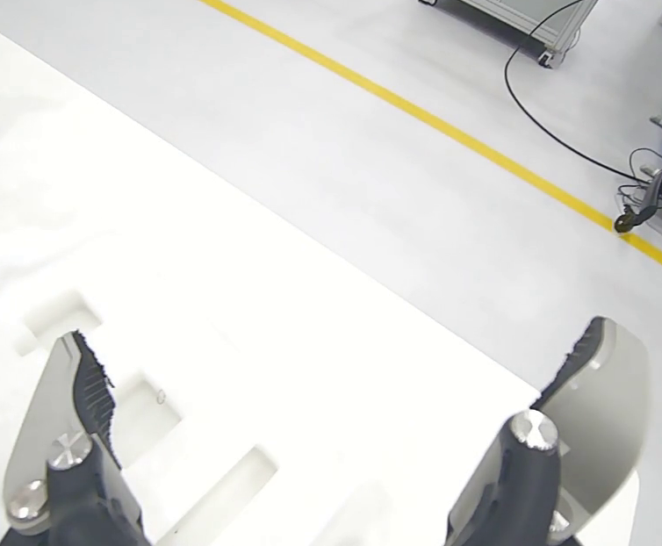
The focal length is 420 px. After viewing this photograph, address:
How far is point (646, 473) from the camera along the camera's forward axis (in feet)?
3.561

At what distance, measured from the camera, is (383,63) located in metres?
2.100

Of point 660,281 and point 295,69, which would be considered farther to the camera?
point 295,69

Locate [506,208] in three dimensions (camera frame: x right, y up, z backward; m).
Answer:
(0.652, 0.237, -1.627)

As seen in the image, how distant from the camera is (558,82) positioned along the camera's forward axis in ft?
8.242

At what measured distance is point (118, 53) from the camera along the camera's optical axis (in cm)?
166.8

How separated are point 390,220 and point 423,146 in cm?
49.8

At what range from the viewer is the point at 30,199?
0.388m

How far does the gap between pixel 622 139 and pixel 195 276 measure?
8.669 feet

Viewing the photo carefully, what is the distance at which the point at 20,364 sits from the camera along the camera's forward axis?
0.273 meters

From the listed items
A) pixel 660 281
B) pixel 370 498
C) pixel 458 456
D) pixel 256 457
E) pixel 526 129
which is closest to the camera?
pixel 256 457

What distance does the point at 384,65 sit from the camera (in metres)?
2.090

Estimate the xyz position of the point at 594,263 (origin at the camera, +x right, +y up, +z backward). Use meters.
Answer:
(0.970, 0.030, -1.567)

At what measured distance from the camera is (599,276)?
1.532 metres

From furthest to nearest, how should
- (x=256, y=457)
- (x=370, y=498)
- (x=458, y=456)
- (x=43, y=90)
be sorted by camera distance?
(x=43, y=90), (x=458, y=456), (x=370, y=498), (x=256, y=457)

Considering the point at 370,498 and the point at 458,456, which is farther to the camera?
the point at 458,456

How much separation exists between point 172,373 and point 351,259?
100.6 cm

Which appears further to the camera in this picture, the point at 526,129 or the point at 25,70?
the point at 526,129

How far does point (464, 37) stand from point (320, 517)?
2.849 meters

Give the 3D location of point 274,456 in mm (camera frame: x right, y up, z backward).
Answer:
(-41, -127, -278)

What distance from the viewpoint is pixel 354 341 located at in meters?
0.383

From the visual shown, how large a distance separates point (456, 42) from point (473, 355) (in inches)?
100.29

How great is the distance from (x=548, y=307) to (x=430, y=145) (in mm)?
803
